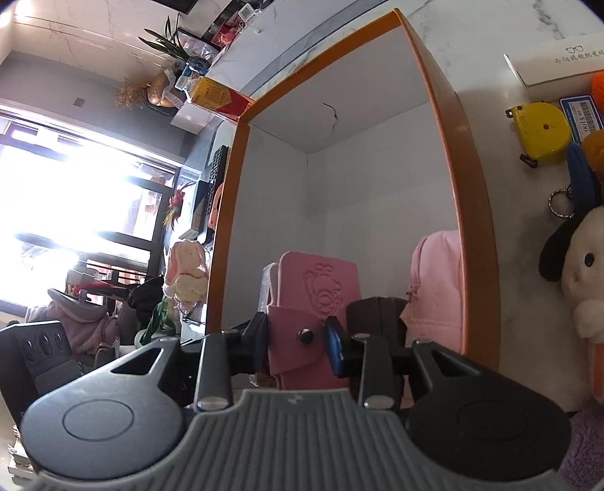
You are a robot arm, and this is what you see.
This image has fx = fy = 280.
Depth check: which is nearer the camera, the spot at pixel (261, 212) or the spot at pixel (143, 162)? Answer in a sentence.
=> The nearer to the camera, of the spot at pixel (261, 212) and the spot at pixel (143, 162), is the spot at pixel (261, 212).
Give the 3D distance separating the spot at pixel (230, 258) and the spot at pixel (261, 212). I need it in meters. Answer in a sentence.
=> The spot at pixel (230, 258) and the spot at pixel (261, 212) sit about 0.064 meters from each other.
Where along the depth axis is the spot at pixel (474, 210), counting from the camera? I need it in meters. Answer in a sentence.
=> The camera depth at the spot at pixel (474, 210) is 0.123 meters.
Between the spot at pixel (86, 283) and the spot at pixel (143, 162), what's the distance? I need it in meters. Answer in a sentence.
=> Measured in 3D, the distance from the spot at pixel (86, 283) to the spot at pixel (143, 162) is 1.578 meters.
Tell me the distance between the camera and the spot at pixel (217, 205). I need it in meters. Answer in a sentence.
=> The z-distance from the camera to the spot at pixel (217, 205) is 0.474 meters.
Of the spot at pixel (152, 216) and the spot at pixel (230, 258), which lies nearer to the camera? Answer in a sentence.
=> Weighing the spot at pixel (152, 216) against the spot at pixel (230, 258) for camera distance, the nearer is the spot at pixel (230, 258).
